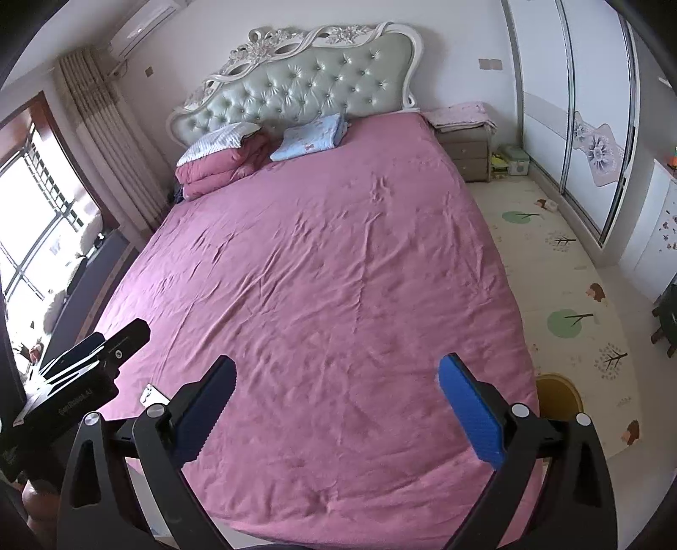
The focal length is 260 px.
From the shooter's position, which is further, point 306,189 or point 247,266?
point 306,189

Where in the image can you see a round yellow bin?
[558, 393]

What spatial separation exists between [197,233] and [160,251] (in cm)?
32.6

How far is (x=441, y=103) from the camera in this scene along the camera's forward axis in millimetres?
1462

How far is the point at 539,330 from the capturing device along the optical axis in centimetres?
86.3

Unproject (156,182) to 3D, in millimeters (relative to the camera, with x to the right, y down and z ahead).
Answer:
(-1691, -956, 1864)

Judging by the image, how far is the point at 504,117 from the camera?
4.623 feet

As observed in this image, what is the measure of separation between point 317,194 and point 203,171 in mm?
998

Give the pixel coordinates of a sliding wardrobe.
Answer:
(583, 126)

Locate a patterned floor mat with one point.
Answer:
[562,275]

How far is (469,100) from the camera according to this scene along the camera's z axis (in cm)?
139.7

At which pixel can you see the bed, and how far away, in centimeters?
(338,253), 75.2 centimeters

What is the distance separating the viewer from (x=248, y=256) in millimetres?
891

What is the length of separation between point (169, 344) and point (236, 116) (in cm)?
174.6

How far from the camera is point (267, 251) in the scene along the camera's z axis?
2.869ft

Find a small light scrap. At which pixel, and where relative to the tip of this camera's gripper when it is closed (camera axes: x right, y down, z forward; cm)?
(548, 204), offset (141.5, -57.0, 112.2)

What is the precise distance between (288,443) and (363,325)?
0.30 metres

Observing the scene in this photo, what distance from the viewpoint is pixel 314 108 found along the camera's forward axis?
153.9cm

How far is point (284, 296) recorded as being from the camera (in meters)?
0.71

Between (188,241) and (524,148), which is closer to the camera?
(188,241)

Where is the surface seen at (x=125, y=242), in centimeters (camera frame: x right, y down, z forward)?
(-179.2, -35.9, 163.6)

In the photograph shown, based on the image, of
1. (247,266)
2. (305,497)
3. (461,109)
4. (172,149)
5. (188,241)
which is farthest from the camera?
(172,149)

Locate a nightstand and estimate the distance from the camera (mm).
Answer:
[465,152], 1433 mm
